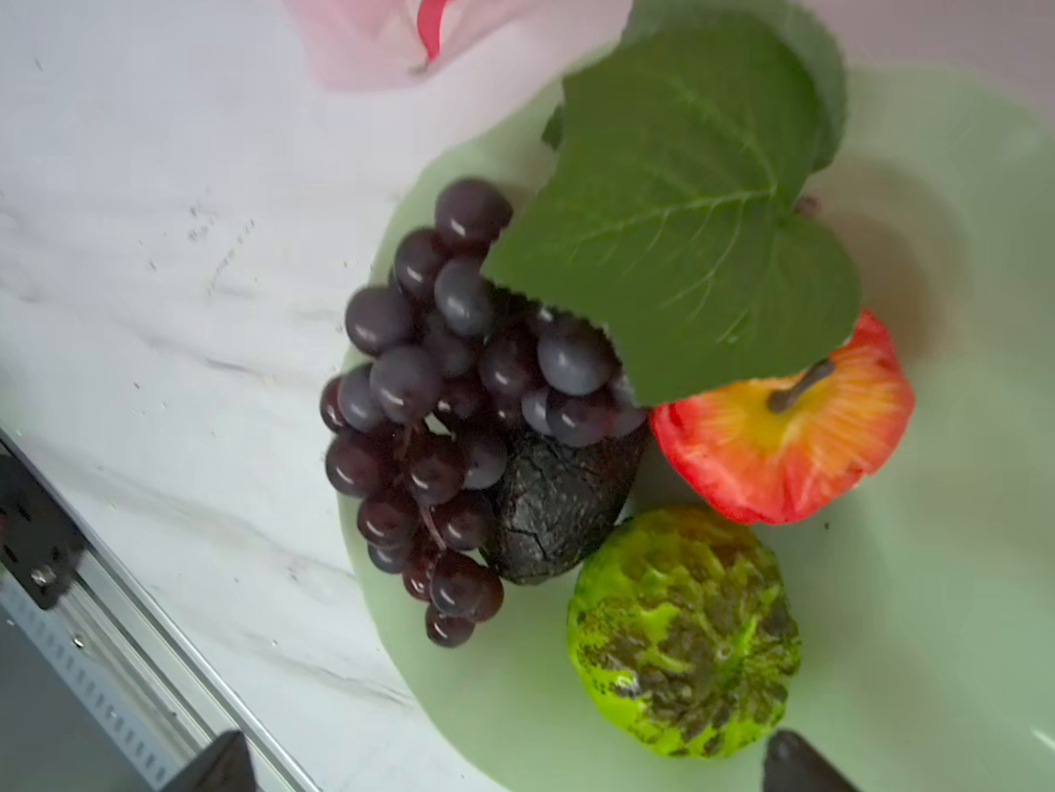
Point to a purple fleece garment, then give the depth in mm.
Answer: I can't answer that: there isn't a purple fleece garment in the photo.
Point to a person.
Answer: The camera can't see the person from here.
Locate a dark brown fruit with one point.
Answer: x=558, y=505
